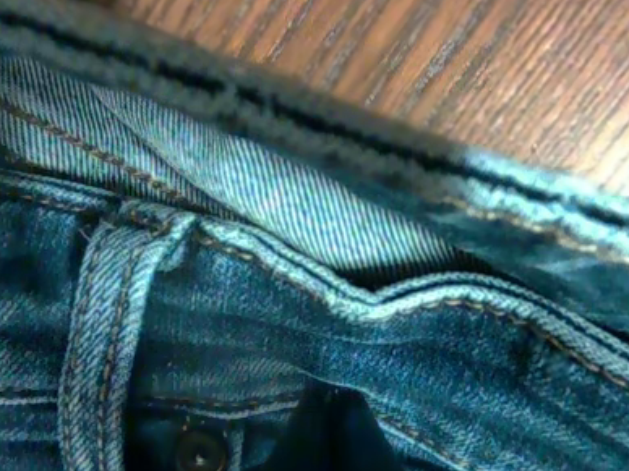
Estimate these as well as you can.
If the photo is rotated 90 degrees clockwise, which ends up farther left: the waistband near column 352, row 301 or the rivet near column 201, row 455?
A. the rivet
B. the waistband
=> A
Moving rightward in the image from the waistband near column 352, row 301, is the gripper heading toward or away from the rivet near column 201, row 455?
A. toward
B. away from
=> B
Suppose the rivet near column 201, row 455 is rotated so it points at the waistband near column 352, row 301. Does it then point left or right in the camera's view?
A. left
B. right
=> B
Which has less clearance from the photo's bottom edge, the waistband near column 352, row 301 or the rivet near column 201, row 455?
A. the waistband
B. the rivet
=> B
